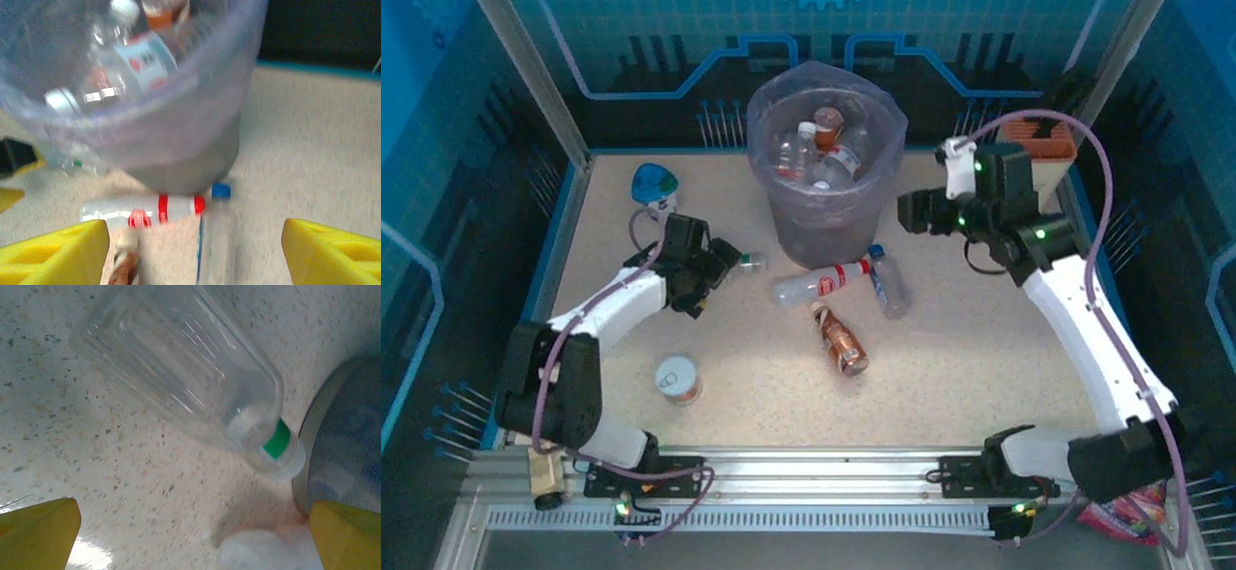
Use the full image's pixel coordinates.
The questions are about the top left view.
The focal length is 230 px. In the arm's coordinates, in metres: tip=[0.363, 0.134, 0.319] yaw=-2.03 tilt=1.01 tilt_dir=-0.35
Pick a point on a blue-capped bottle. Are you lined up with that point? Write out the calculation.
Blue-capped bottle: at (217, 237)
Where the gripper would land if lowered straight down: (229, 270)
Error right in the image ≈ -0.015 m
Error up in the image ≈ 0.047 m
Image right, in the arm's axes = (cos(yaw), sin(yaw)) = (cos(-2.03), sin(-2.03)) = (-0.443, -0.896)
Image up, in the arm's axes = (-sin(yaw), cos(yaw)) = (0.896, -0.443)
Move = error right × image right + error up × image up = -0.015 × (-0.443, -0.896) + 0.047 × (0.896, -0.443) = (0.049, -0.007) m
Goal = tip + move = (0.363, 0.134) + (0.049, -0.007) = (0.412, 0.127) m
Length of the move = √(0.049² + (-0.007)²) = 0.049 m
Lined up (within 0.02 m)? 0.049 ≥ 0.02, so no
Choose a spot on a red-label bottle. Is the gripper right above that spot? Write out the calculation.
Red-label bottle: at (149, 211)
Where the gripper would land if lowered straight down: (229, 270)
Error right in the image ≈ -0.116 m
Error up in the image ≈ 0.083 m
Image right, in the arm's axes = (cos(yaw), sin(yaw)) = (cos(-2.03), sin(-2.03)) = (-0.443, -0.896)
Image up, in the arm's axes = (-sin(yaw), cos(yaw)) = (0.896, -0.443)
Move = error right × image right + error up × image up = -0.116 × (-0.443, -0.896) + 0.083 × (0.896, -0.443) = (0.126, 0.067) m
Goal = tip + move = (0.363, 0.134) + (0.126, 0.067) = (0.489, 0.201) m
Length of the move = √(0.126² + 0.067²) = 0.143 m
Lined up (within 0.02 m)? 0.143 ≥ 0.02, so no
